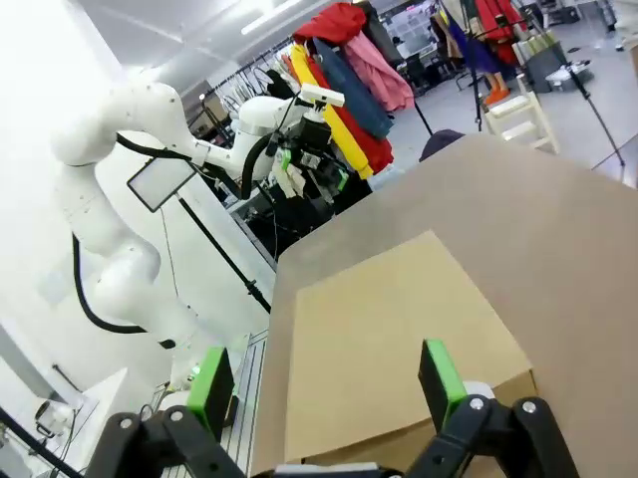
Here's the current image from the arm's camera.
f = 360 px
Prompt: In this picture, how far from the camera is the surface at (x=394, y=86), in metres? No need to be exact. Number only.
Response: 1.75

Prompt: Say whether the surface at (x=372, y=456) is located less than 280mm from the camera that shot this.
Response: Yes.

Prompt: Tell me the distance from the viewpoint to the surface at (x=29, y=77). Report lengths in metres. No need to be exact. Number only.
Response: 1.05

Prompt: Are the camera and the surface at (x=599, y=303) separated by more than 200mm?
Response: Yes.

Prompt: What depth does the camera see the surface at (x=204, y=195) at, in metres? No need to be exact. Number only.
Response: 1.89

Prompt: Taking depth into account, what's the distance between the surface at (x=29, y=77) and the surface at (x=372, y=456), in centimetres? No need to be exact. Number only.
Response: 176

